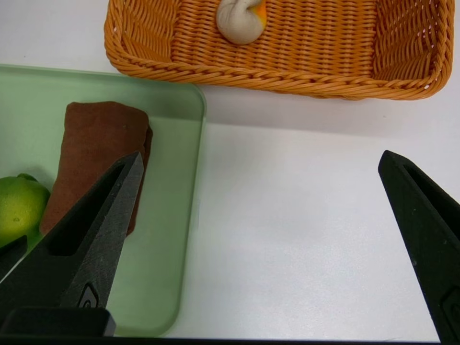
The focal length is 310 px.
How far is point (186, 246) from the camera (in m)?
0.318
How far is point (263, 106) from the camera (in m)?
0.348
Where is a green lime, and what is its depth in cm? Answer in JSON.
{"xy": [7, 210], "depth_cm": 27.0}
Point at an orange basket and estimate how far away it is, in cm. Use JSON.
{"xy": [355, 49], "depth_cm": 34.0}
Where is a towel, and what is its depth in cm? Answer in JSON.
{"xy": [108, 131], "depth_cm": 29.0}
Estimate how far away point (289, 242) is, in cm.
32.0
